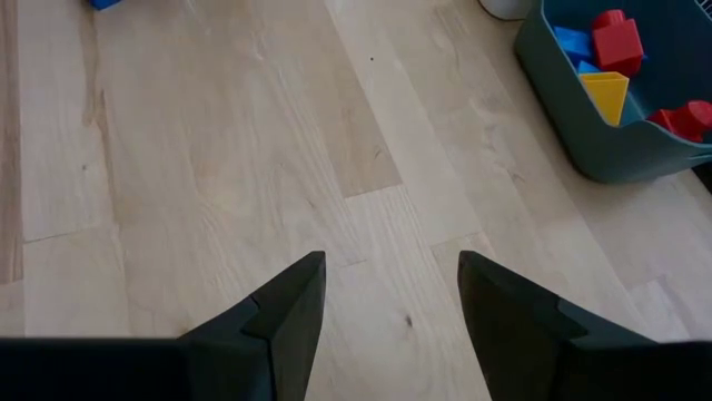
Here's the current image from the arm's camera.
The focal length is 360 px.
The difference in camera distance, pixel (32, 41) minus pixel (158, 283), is 4.9 centimeters.
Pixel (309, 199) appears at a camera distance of 24.8 centimeters.
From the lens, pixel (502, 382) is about 7.8 centimeters away.
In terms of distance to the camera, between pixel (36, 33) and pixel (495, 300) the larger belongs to pixel (36, 33).
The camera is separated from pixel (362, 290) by 23.0 centimeters.
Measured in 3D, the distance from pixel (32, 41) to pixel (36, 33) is 0.8 centimeters.
